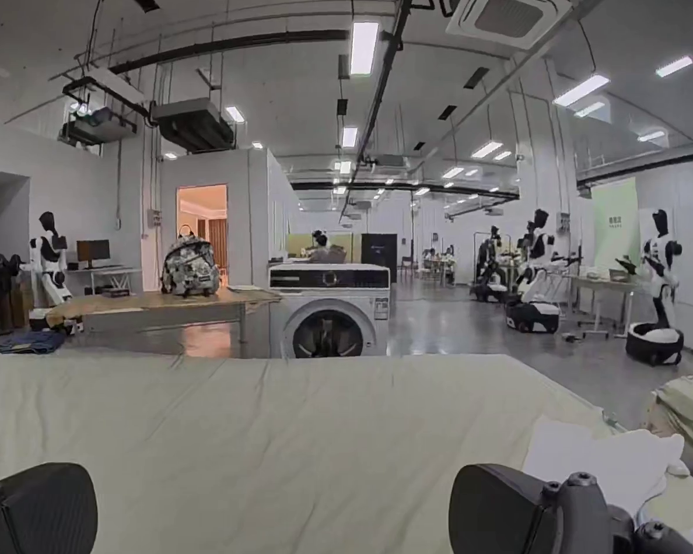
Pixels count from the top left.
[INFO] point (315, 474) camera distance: 0.5 m
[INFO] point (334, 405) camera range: 0.7 m
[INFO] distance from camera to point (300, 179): 8.2 m
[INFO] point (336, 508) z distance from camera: 0.4 m
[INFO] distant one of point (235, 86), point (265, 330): point (235, 86)
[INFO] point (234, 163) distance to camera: 6.2 m
